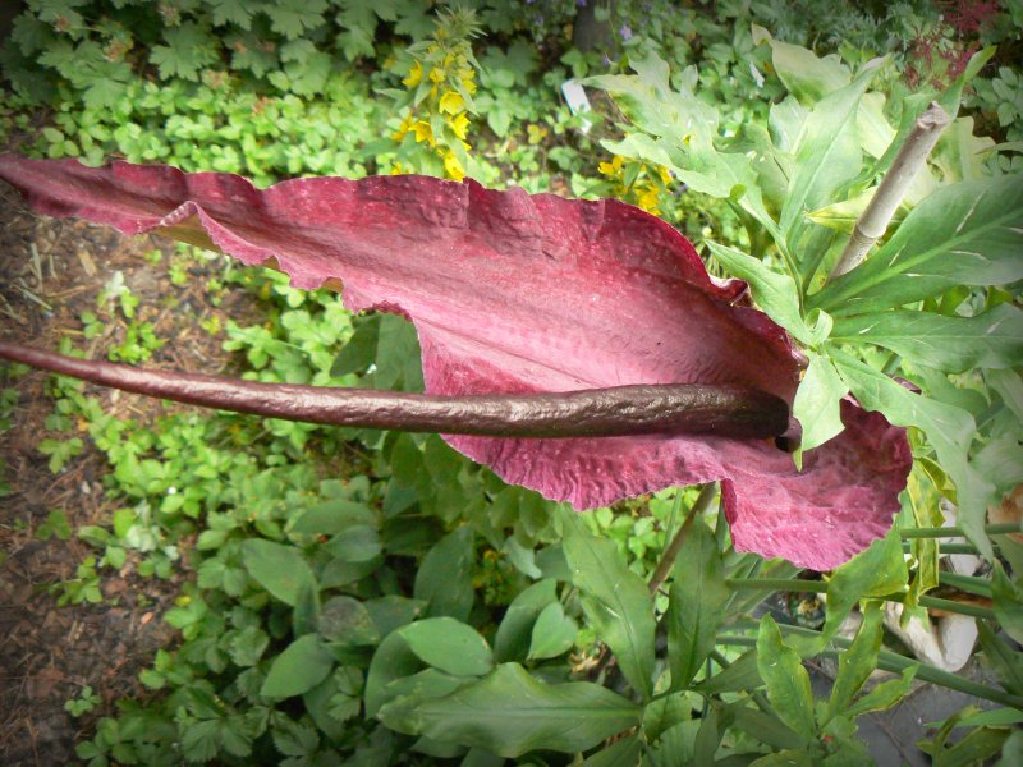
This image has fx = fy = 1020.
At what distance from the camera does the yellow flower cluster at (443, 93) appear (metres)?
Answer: 0.855 m
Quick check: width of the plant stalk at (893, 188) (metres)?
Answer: 0.013 m
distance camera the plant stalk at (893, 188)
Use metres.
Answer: 0.484 m
